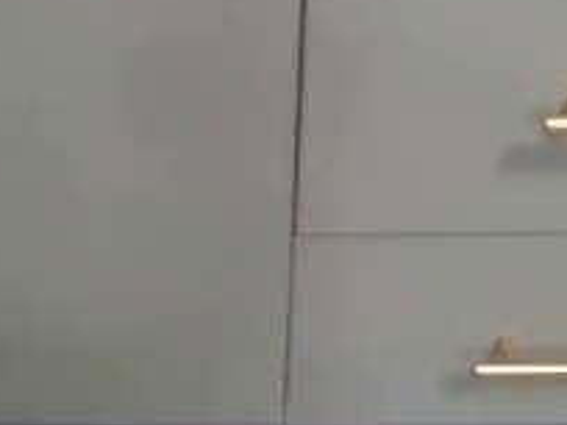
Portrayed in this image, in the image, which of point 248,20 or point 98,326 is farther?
point 98,326

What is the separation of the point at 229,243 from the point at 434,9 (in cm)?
19.8

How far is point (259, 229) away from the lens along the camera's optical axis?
1.862 feet

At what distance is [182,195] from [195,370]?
0.179 metres

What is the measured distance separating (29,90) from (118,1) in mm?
78

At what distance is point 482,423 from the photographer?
73.3 centimetres

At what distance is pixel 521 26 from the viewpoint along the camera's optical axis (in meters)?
0.473

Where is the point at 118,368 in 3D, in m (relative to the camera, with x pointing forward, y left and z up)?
(0.673, 0.122, -0.115)

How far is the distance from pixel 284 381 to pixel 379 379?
0.070 meters

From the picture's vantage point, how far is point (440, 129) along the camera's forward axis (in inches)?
20.39

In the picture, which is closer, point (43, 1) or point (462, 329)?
point (43, 1)

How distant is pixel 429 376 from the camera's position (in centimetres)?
68.4

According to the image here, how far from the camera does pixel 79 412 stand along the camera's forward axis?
717 millimetres

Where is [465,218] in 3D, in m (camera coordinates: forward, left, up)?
(0.568, -0.111, -0.003)

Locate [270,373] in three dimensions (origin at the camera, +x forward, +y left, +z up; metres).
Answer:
(0.676, 0.010, -0.118)

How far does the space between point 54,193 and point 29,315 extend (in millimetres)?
127

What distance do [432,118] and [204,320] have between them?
22.0 cm

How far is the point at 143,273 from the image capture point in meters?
0.595

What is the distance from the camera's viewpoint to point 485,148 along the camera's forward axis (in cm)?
53.0

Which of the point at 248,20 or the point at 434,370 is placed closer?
the point at 248,20

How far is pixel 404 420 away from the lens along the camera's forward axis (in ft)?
2.379
